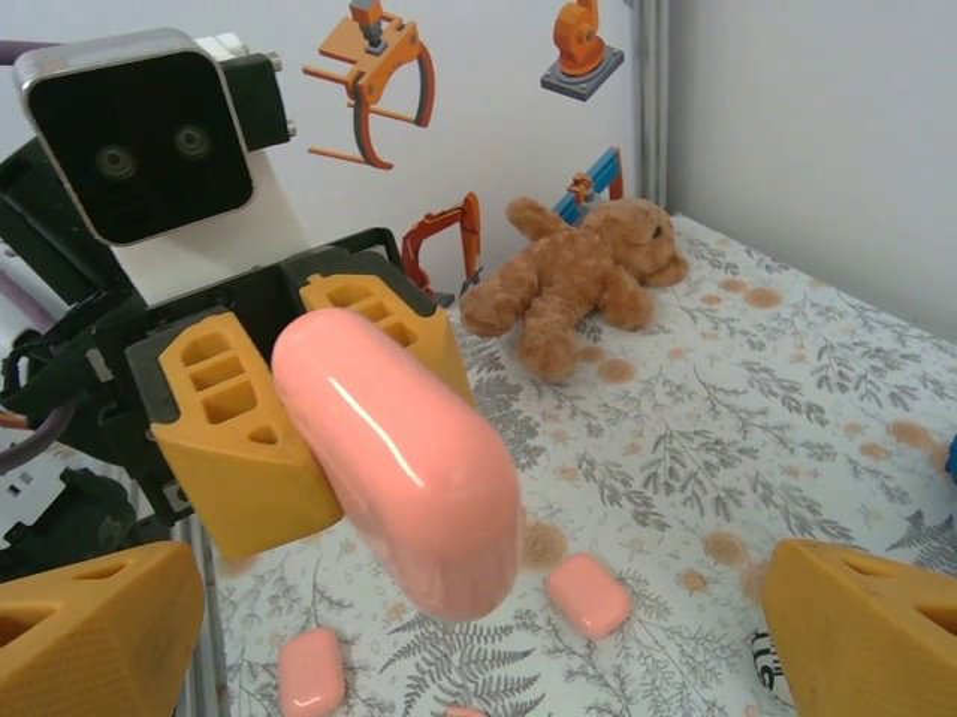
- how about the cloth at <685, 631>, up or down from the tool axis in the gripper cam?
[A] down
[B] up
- A
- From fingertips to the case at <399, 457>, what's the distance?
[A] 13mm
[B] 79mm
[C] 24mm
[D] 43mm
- C
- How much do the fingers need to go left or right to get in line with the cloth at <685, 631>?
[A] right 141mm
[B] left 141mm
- A
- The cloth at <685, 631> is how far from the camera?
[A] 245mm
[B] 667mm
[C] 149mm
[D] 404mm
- D
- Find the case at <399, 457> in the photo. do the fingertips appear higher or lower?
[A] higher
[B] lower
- B
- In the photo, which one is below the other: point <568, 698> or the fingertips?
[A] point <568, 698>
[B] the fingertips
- A
